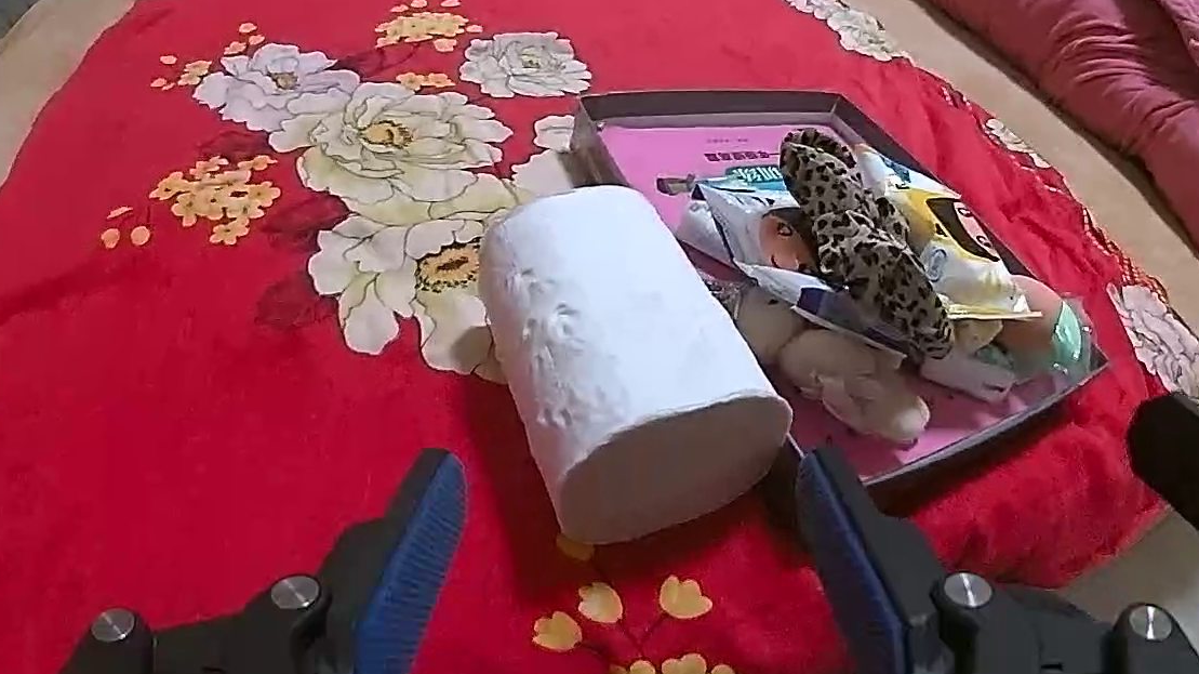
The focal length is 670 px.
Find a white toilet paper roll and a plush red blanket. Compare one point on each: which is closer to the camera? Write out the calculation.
White toilet paper roll: pixel (633, 359), depth ≈ 21.8 cm
Plush red blanket: pixel (103, 342), depth ≈ 26.1 cm
Depths: 21.8 < 26.1
Answer: white toilet paper roll
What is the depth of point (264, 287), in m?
0.309
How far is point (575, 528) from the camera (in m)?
0.230
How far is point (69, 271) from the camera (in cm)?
28.3
